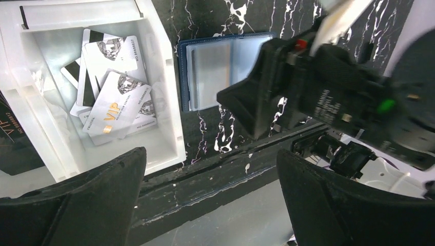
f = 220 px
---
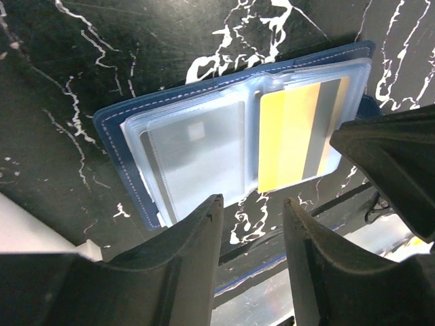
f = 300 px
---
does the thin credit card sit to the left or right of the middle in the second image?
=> right
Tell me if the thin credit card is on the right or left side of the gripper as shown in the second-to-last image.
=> left
